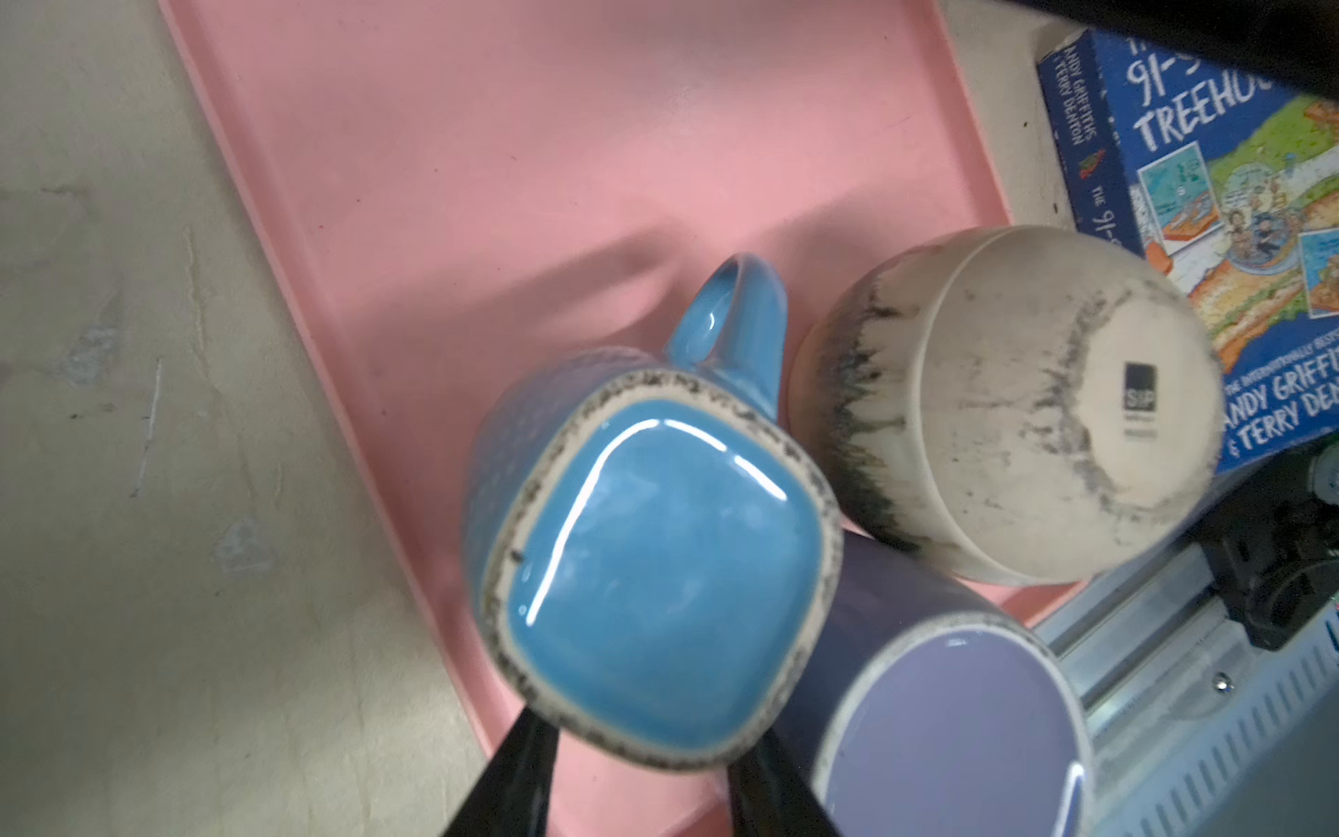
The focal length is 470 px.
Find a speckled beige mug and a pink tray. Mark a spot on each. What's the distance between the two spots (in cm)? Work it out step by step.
Speckled beige mug: pixel (1006, 381), depth ~ 10.8 cm
Pink tray: pixel (504, 169), depth ~ 16.6 cm
Offset in the image plane ~ 15.1 cm
Depth offset = 16.6 - 10.8 = 5.8 cm
Total distance = sqrt(offset in the image plane**2 + depth offset**2) = sqrt(15.1**2 + 5.8**2) = 16.2 cm
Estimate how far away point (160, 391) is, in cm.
14.4
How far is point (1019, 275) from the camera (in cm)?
11.3
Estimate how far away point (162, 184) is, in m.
0.15
